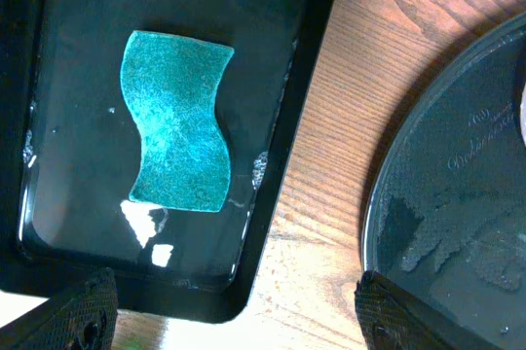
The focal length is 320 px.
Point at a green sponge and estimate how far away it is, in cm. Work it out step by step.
Pixel: (172, 64)
Edge pixels: (173, 208), (177, 36)
Apparent size = √((177 − 173)² + (208 − 36)²) = 172 px
Physical size ≈ 11.4 cm
Depth = focal length × physical size ÷ apparent size = 320 × 11.4 ÷ 172 = 21.2 cm
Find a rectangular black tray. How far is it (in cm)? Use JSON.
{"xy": [27, 265], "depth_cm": 23.7}
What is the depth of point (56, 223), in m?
0.24
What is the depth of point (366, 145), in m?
0.26
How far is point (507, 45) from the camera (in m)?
0.24
